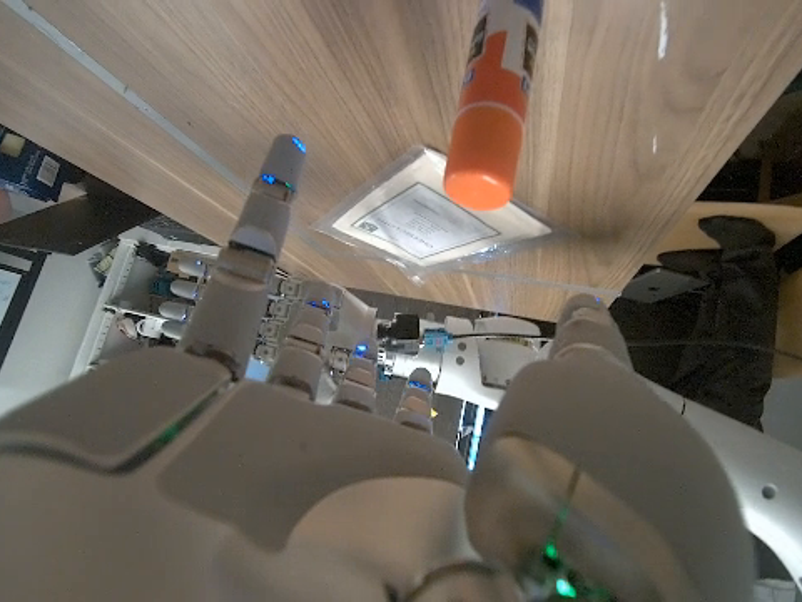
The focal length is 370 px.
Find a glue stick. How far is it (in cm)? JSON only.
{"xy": [493, 99], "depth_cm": 13.3}
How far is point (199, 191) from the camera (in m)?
0.492
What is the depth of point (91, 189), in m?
0.715
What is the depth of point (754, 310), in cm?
106.4
